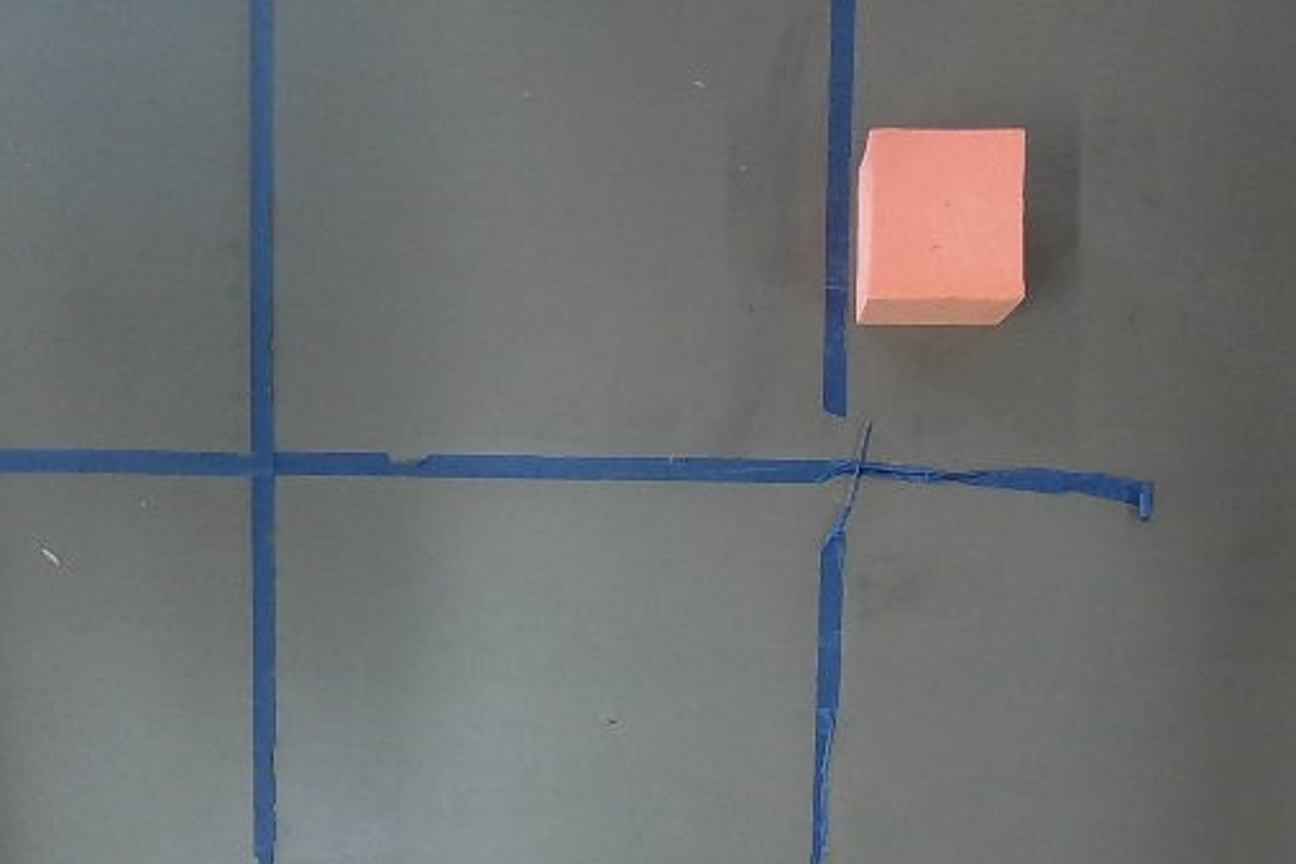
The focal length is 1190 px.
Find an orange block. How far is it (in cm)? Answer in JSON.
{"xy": [941, 192], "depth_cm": 42.9}
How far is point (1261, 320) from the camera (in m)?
0.488
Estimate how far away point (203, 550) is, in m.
0.502
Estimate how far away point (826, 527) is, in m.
0.498
